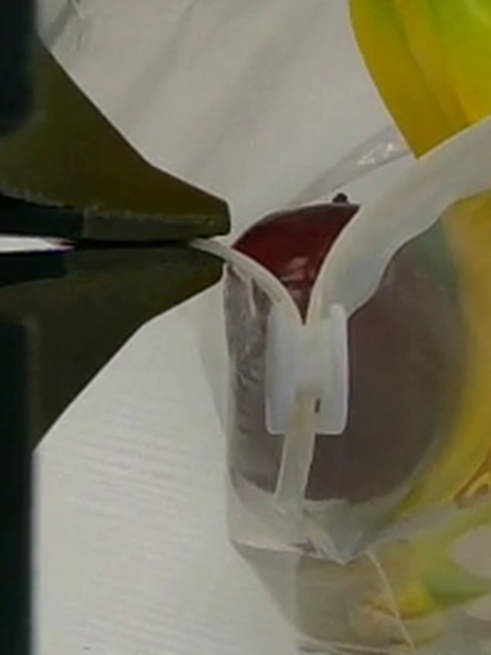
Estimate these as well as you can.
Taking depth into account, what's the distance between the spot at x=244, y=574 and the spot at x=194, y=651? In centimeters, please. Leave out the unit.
2.9

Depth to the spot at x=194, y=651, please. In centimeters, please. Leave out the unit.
33.2

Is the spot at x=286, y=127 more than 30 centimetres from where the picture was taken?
yes

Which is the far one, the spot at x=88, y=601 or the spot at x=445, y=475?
spot at x=88, y=601

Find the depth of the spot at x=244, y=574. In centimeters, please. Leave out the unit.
34.1

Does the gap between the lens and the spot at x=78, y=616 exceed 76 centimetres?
no

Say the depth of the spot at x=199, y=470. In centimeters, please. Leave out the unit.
36.3

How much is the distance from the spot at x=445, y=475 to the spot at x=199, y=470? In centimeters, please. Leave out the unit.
13.9

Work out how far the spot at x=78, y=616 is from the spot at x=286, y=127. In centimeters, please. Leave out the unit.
22.0

